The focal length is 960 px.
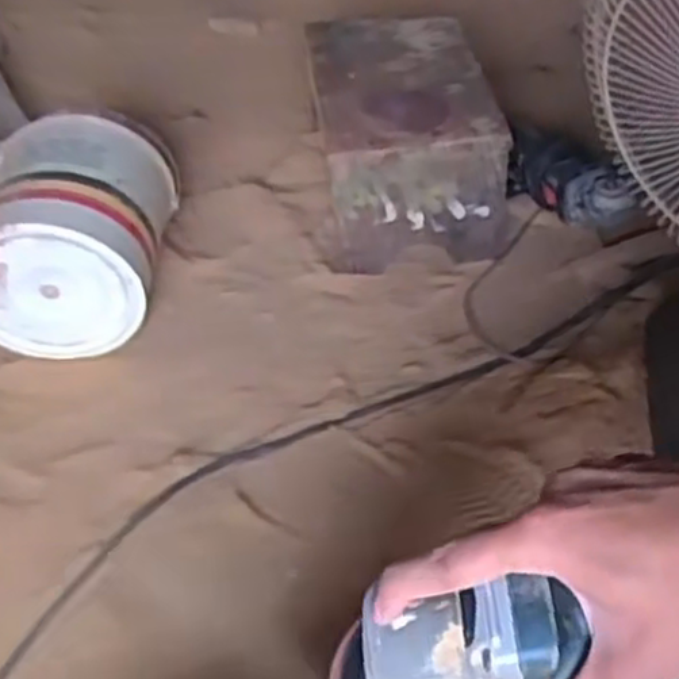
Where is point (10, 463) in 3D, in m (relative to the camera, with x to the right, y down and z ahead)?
(-0.287, 0.106, 0.891)

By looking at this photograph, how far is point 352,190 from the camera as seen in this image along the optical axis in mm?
1015

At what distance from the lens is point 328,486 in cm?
85.9

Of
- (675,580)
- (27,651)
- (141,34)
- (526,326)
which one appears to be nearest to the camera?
(675,580)

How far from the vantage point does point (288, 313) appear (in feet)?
3.445

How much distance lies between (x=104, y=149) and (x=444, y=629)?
71.2 centimetres

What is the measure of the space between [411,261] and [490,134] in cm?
17.8

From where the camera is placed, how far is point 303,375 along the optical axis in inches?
38.50

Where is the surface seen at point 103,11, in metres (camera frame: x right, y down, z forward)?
(-0.374, -0.523, 1.524)

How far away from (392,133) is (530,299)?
240 millimetres

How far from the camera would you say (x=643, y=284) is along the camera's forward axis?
40.33 inches

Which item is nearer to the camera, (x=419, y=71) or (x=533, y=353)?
(x=533, y=353)

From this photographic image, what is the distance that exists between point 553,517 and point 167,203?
76.6cm

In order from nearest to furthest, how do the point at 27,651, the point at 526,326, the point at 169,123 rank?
the point at 27,651 → the point at 526,326 → the point at 169,123

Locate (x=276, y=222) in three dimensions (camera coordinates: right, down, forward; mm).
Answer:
(-74, -142, 1158)

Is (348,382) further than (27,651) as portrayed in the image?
Yes

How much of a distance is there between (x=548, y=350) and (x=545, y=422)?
0.328 feet

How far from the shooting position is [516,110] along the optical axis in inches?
53.16

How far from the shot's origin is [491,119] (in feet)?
3.296

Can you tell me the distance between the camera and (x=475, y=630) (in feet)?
1.334

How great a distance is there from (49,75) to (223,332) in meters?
0.611

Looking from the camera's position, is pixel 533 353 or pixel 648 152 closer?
pixel 648 152

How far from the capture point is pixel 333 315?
1.034 metres
